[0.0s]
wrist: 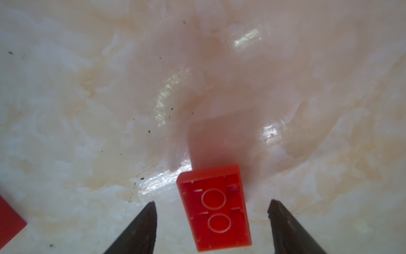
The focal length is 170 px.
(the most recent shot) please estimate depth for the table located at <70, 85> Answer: 0.098 m.
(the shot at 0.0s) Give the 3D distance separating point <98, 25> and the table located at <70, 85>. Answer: 0.035 m.
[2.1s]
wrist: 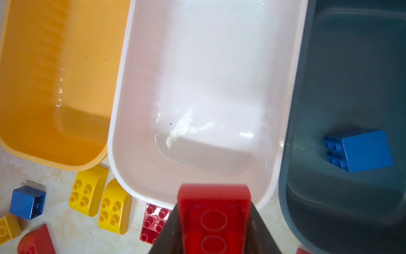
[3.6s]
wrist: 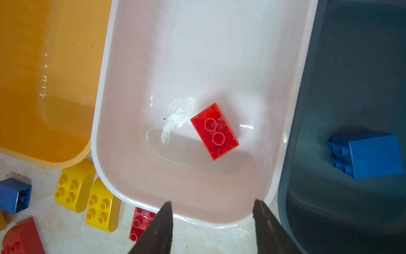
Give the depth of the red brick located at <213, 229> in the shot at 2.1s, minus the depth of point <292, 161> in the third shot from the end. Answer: -0.023 m.
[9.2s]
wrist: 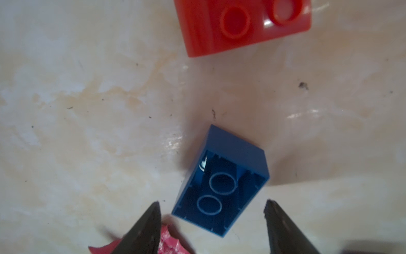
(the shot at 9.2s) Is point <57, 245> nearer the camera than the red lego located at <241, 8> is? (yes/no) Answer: No.
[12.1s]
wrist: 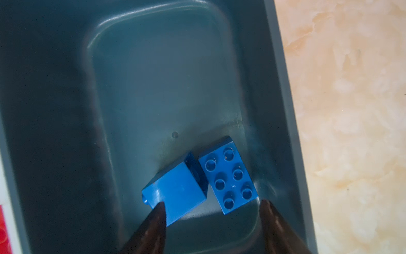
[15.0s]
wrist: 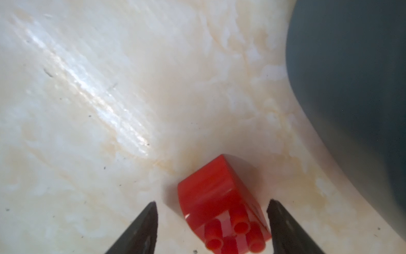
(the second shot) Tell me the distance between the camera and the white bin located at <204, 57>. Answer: 0.217 m.
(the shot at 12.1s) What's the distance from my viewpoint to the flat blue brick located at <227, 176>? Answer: 0.141 m.
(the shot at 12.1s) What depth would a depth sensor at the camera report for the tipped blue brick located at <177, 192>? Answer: 0.133 m.
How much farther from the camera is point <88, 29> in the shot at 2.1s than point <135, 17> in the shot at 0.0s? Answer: 0.171 m.
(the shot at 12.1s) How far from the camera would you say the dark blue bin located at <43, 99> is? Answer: 0.125 m.
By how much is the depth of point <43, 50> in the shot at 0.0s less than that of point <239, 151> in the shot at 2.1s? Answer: 0.121 m.
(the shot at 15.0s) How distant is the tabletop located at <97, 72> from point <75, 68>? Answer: 0.009 m.
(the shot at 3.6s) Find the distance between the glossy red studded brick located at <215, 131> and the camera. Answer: 0.181 m.
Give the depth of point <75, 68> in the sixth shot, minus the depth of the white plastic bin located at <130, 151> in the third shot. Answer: -0.116 m.
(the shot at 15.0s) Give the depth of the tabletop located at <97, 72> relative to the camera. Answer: 0.082 m.
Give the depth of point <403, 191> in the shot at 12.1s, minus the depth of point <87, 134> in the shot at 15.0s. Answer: 0.061 m.
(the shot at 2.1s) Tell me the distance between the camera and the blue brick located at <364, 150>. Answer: 0.157 m.
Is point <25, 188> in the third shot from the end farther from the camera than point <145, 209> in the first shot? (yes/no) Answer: Yes.
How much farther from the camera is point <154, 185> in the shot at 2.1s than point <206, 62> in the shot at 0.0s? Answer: 0.102 m.
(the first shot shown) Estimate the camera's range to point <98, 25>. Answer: 0.085 m.
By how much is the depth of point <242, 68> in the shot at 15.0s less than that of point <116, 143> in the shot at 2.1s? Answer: 0.097 m.
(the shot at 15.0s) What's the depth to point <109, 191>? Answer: 0.107 m.
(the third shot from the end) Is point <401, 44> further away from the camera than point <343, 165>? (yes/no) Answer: No.
